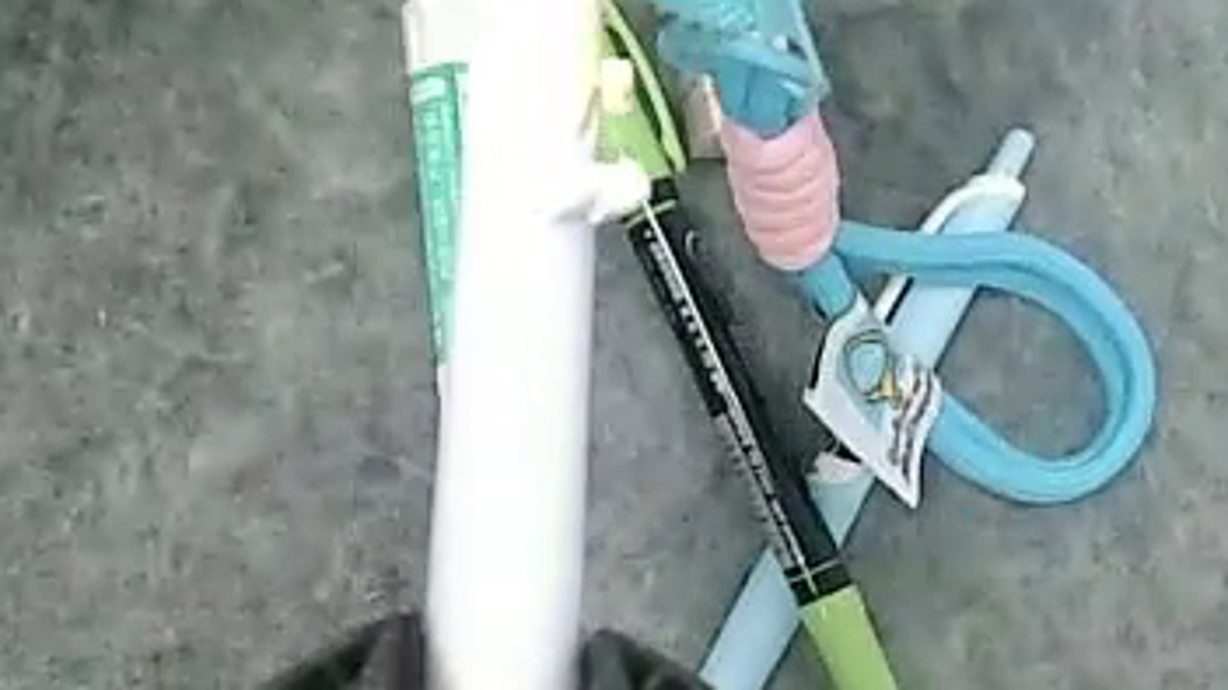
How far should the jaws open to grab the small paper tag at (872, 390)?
2.7 cm.
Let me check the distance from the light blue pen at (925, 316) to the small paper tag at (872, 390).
1.8 cm.
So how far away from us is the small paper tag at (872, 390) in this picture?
27.5 cm.
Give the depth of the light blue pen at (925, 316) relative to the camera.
28.1 cm.
